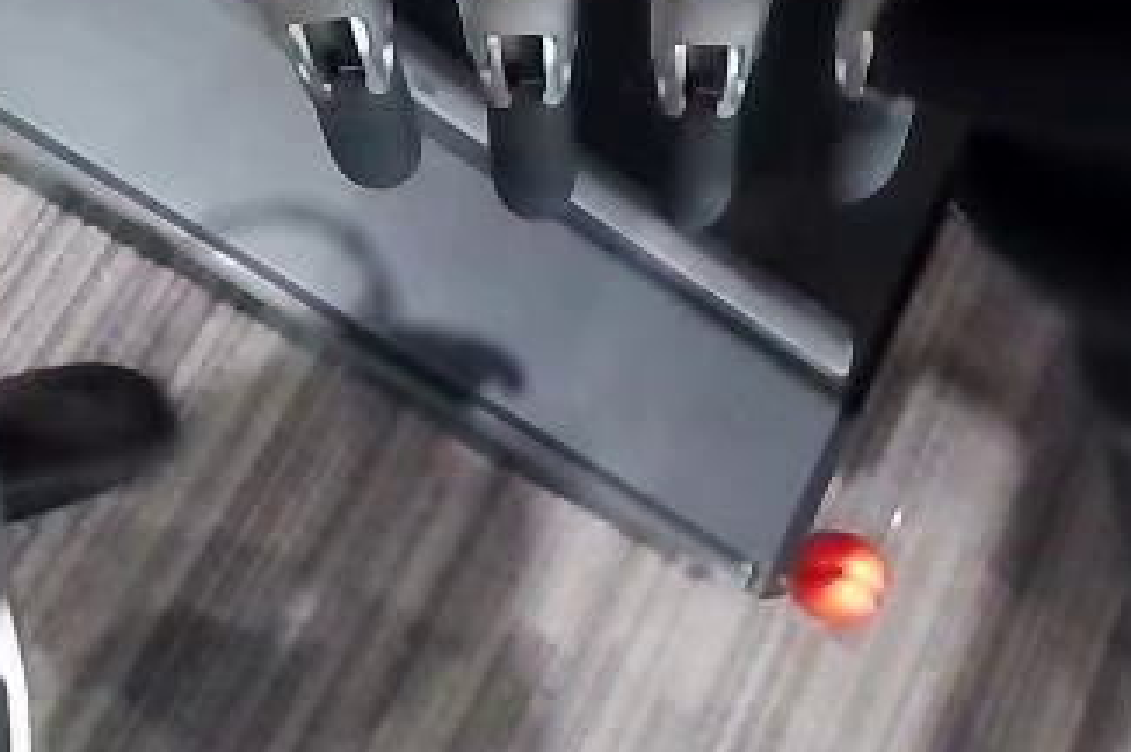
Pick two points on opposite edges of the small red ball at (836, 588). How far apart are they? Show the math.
True span ≈ 6.0 cm
Opposite edges: (821, 620), (861, 539)
Apparent span = √((861 - 821)² + (620 - 539)²) = 90 px
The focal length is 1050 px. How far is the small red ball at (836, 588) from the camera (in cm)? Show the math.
Distance from the camera = focal length · true span / apparent span = 1050 · 6.0 / 90 = 70.0 cm
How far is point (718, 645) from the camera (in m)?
0.698
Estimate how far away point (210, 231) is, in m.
0.467
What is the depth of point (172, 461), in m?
0.575
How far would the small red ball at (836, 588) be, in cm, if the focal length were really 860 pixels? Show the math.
Distance from the camera = focal length · true span / apparent span = 860 · 6.0 / 90 = 57.3 cm
